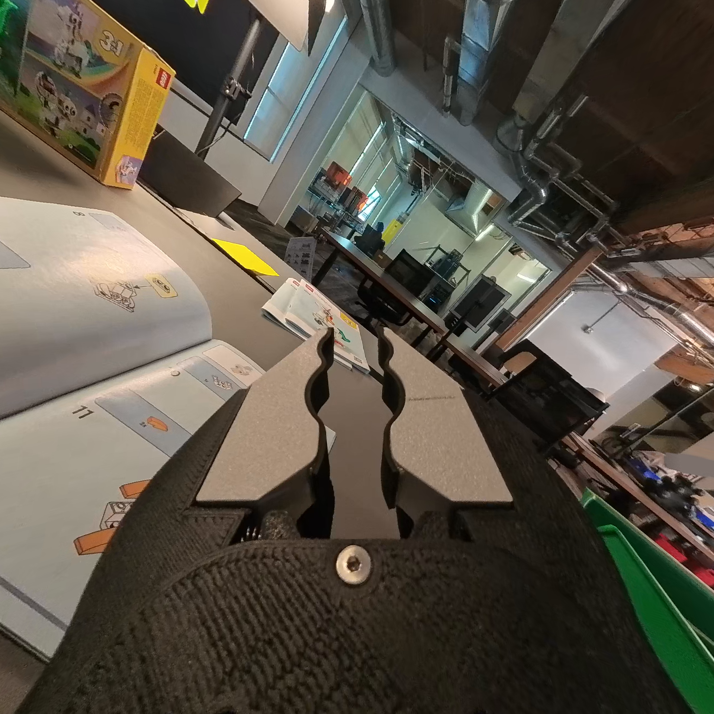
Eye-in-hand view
Hey, which is nearer the camera, the surface at [523, 491] or the surface at [512, 52]?
the surface at [523, 491]
Are the camera and the surface at [370, 42] separated by more than 2 m? Return a boolean.
true
At what distance from the camera does the surface at [647, 128] appear, in m?
about 2.86 m
